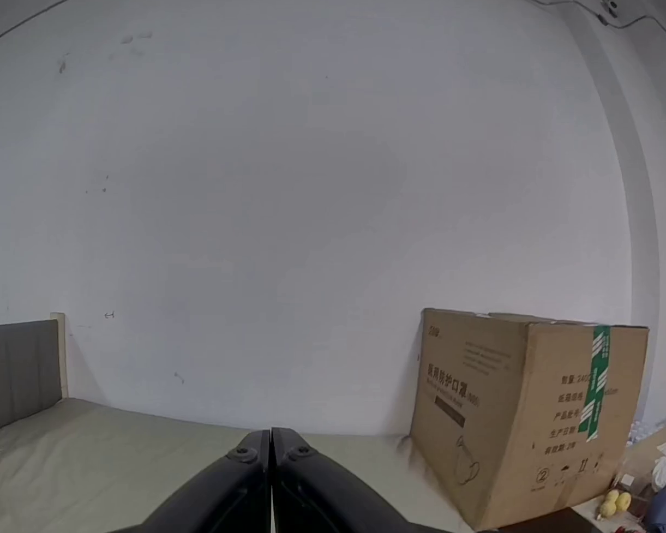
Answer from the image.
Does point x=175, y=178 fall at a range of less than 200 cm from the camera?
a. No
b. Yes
b
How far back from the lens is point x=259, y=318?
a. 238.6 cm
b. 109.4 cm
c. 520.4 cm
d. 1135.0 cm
b
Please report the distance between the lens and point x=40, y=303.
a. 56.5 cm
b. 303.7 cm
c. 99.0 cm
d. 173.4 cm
c
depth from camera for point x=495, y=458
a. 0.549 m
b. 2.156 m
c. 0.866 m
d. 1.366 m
a
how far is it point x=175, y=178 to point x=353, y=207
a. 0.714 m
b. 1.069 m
a
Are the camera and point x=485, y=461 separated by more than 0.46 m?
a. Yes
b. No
a
